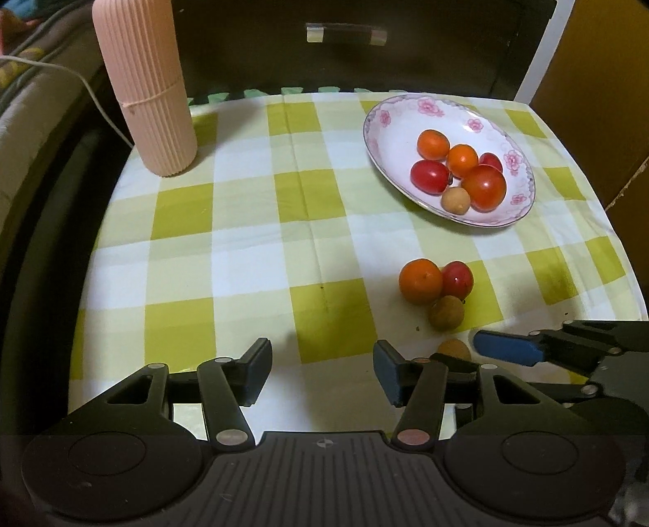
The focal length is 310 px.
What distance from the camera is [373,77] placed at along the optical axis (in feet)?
1.091

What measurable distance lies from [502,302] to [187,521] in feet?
0.842

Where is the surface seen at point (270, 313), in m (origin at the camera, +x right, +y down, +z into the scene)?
(-0.037, 0.034, 0.206)

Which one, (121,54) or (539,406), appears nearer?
(539,406)

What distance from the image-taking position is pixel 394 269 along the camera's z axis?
23.2cm

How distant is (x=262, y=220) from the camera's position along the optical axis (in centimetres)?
24.2

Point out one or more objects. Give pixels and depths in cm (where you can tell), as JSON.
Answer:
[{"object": "white cable", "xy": [89, 88]}, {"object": "tall pink ribbed container", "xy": [146, 83], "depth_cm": 16.6}, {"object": "metal handle", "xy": [346, 33], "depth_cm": 26.4}]

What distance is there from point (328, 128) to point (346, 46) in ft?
0.373

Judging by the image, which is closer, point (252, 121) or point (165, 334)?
point (165, 334)

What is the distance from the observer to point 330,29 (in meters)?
0.258

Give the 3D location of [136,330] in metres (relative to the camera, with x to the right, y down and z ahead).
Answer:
(-0.135, 0.047, 0.188)

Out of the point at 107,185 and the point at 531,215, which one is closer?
the point at 107,185

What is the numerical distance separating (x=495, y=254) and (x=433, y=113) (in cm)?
17.4

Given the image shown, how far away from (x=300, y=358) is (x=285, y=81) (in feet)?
1.035

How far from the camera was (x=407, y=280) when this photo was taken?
20.9cm

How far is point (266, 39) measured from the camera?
10.75 inches

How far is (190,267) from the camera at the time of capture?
0.217 metres

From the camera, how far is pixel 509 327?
0.214 metres
